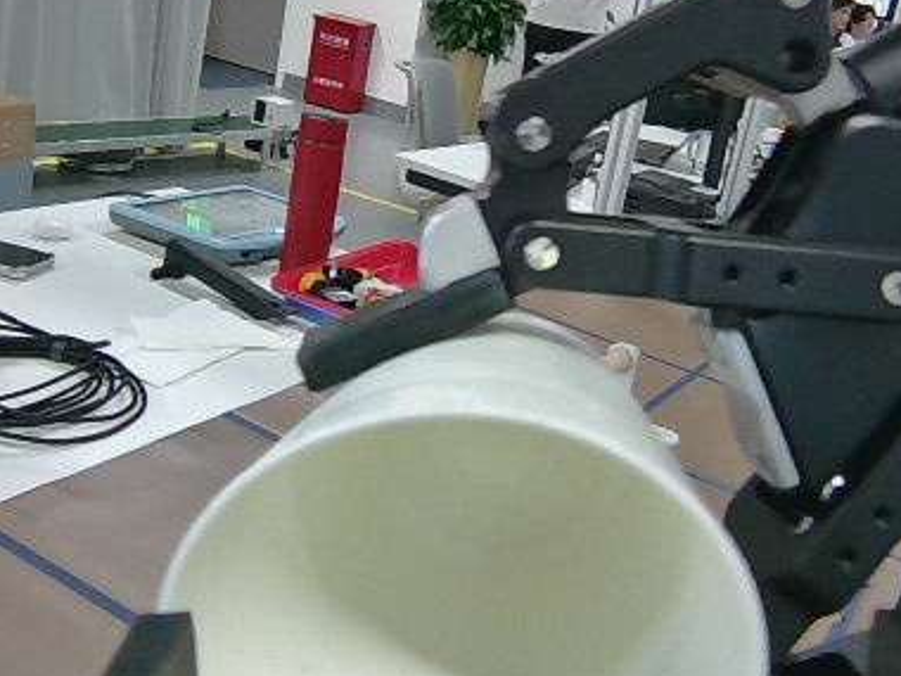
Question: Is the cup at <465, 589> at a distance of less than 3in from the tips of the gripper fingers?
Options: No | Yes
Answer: Yes

